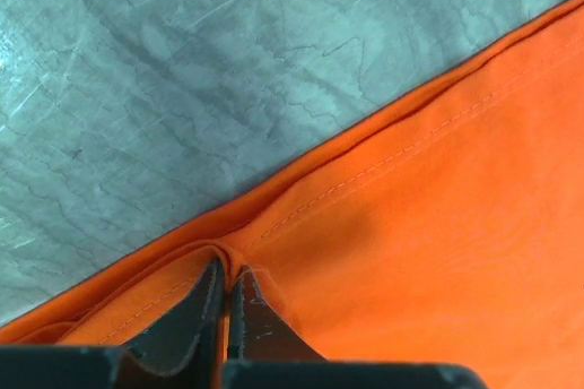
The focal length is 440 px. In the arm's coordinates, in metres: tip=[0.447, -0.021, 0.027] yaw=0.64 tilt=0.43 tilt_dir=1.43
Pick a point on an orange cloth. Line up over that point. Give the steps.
Orange cloth: pixel (441, 234)
Spot straight below the gripper: (225, 257)
Error right in the image ~ 0.092 m
Error up in the image ~ -0.009 m (as if seen from straight overhead; perspective puts the point's pixel above the landing spot)
Image right, in the arm's axes = (cos(yaw), sin(yaw)) = (cos(0.64), sin(0.64)) = (0.802, 0.597)
Image up, in the arm's axes = (-sin(yaw), cos(yaw)) = (-0.597, 0.802)
Move = error right * image right + error up * image up = 0.092 * (0.802, 0.597) + (-0.009) * (-0.597, 0.802) = (0.079, 0.048) m
Target = tip + move = (0.447, -0.021) + (0.079, 0.048) = (0.526, 0.027) m
Length of the move = sqrt(0.079**2 + 0.048**2) = 0.092 m
Already lined up (within 0.02 m)? 0.092 >= 0.02, so no
